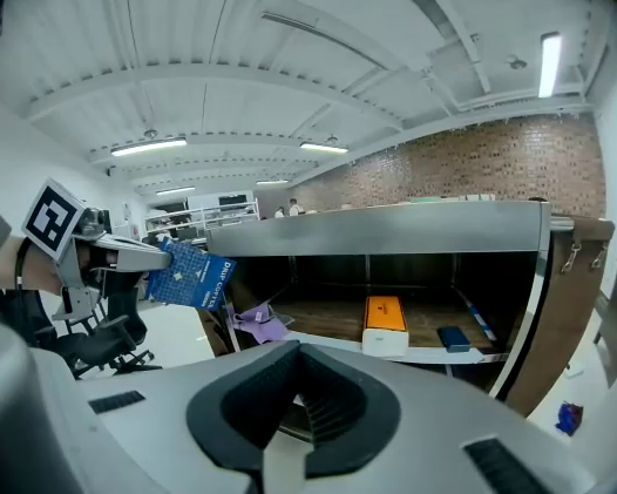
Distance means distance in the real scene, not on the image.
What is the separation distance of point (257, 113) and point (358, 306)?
3123mm

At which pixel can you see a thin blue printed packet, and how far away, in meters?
(190, 277), 0.239 meters

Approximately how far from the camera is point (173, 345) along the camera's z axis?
140.7 centimetres

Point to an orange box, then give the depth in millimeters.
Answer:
[384, 315], 354 millimeters

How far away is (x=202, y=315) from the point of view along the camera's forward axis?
66.7 centimetres

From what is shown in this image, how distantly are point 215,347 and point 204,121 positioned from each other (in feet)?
10.50

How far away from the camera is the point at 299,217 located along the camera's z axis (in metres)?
0.32

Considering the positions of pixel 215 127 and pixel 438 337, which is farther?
pixel 215 127

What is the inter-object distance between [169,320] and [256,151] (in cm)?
382.4

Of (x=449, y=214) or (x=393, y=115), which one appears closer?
(x=449, y=214)

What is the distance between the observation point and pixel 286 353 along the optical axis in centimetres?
8.9

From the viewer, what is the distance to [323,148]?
3.31 m

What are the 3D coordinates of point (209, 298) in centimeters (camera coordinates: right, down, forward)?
(-16.6, 8.6, 26.6)

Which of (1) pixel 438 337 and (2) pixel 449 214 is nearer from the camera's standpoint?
(2) pixel 449 214

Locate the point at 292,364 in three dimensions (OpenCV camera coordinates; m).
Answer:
(-0.009, 0.069, 0.092)

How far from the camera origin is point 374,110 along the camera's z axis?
8.098 feet

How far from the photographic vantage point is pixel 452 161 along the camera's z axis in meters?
2.39

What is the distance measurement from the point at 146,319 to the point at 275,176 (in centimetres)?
460.9

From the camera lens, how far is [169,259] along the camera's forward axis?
0.21 m

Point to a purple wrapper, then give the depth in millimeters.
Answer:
(262, 322), 477 millimeters
